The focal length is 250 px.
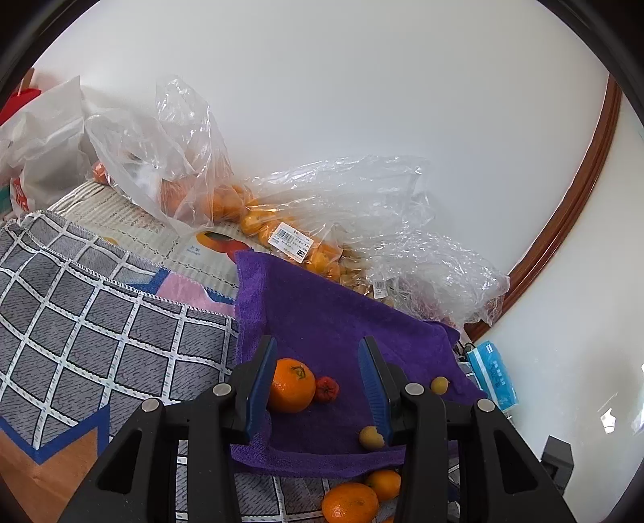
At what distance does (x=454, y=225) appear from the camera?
47.4 centimetres

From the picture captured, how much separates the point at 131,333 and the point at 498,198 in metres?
0.68

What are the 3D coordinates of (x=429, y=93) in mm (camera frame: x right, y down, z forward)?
(195, -326, 308)

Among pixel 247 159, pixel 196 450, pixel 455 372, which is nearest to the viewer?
pixel 196 450

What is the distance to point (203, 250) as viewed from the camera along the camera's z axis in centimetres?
26.1

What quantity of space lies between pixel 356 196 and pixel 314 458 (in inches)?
13.13

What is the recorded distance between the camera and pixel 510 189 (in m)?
0.43

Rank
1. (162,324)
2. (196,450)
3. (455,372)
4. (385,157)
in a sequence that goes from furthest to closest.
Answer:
(455,372) > (385,157) > (162,324) > (196,450)

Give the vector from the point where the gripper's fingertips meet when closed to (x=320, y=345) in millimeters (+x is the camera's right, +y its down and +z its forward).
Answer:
(3, 35, 126)

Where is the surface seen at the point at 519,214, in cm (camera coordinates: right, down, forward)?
(52.5, -17.1, 47.0)

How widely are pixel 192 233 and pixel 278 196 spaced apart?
0.423 ft

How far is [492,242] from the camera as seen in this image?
51.4 centimetres

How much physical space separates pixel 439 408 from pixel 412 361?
29.7 centimetres

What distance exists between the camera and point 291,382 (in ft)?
0.53

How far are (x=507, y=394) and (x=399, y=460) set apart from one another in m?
0.34

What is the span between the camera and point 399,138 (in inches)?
14.16

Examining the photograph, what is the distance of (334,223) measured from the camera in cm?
34.6

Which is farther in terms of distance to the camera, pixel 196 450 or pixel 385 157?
pixel 385 157

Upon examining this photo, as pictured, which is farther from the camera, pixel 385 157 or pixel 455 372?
pixel 455 372

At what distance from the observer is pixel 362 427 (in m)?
0.20

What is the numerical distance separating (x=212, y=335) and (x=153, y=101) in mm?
222

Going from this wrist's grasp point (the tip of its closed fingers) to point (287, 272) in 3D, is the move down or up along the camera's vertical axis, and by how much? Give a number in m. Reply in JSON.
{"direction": "up", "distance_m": 0.042}

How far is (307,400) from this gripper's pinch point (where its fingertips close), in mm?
64

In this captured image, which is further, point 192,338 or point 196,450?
point 192,338

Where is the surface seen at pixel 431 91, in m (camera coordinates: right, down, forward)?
(0.198, -0.331, 0.305)

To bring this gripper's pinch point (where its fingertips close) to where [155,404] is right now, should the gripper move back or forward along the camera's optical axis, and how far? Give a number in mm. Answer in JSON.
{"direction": "back", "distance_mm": 67}

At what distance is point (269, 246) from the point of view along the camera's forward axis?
0.34 metres
